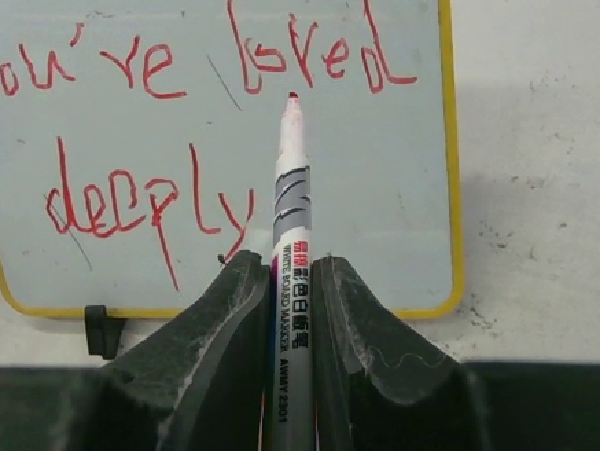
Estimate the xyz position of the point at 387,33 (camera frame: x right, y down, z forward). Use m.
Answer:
(0.044, -0.095, 0.291)

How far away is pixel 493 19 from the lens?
49.2 centimetres

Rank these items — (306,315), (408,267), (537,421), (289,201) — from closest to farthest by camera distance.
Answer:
(537,421)
(306,315)
(289,201)
(408,267)

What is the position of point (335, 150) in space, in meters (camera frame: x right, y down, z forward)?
(0.019, -0.040, 0.317)

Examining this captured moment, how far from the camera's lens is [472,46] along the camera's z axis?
0.479 meters

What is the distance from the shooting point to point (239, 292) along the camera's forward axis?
11.0 cm

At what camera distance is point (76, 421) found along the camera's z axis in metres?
0.031

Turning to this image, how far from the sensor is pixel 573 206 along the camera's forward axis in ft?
1.249

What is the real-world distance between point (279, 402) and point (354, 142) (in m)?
0.218

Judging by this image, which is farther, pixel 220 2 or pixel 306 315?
pixel 220 2

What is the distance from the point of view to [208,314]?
9.9 cm

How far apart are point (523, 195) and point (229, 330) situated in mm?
343

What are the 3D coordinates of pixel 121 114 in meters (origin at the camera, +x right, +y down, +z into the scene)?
(-0.102, -0.063, 0.338)

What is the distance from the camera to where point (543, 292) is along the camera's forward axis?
35.5 centimetres

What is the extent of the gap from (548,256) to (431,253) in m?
0.091

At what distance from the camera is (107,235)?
0.367m

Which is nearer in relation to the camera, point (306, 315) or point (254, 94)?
point (306, 315)

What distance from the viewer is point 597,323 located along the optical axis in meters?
0.338

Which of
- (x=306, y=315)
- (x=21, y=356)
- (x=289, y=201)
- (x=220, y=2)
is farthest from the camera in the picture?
(x=21, y=356)

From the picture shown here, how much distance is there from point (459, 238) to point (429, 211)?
0.022 m

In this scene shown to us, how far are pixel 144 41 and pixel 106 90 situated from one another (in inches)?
1.46

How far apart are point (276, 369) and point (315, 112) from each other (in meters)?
0.215
